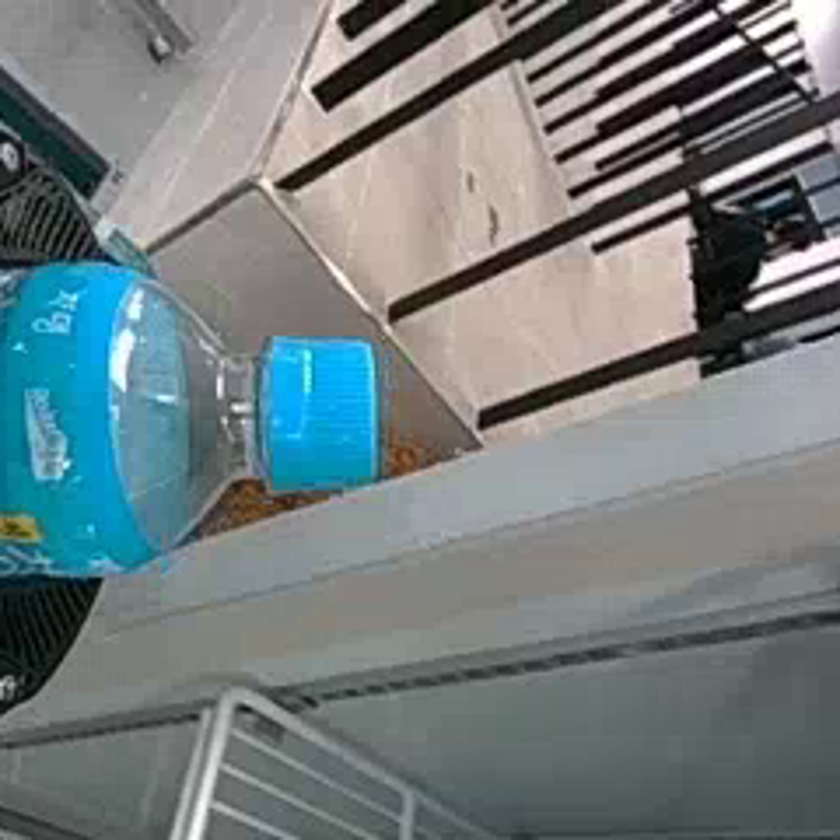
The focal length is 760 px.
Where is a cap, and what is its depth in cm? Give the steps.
Pixel: (320, 379)
Edge pixels: (320, 341), (320, 488)
Apparent span = 488 - 341 = 147 px
True span ≈ 3.2 cm
Depth = focal length * true span / apparent span = 760 * 3.2 / 147 = 16.5 cm
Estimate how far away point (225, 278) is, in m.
1.159
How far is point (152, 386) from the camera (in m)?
0.150
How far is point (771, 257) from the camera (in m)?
4.405
